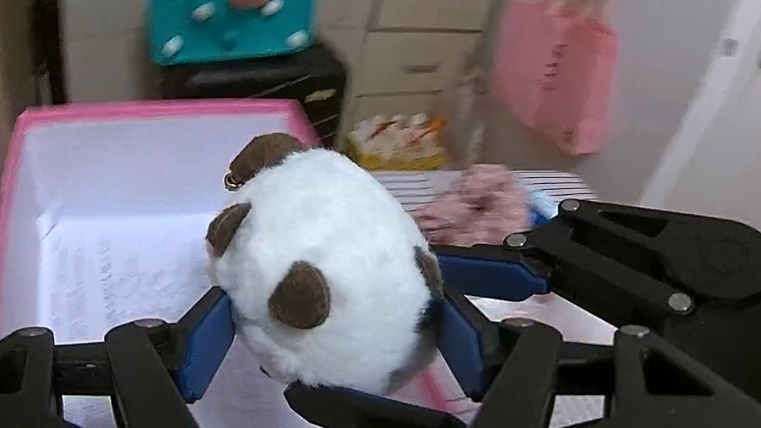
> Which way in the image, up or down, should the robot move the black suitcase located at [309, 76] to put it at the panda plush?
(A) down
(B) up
(A)
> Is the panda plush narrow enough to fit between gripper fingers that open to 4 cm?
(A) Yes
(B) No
(B)
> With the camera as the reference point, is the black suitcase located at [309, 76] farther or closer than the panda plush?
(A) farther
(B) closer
(A)
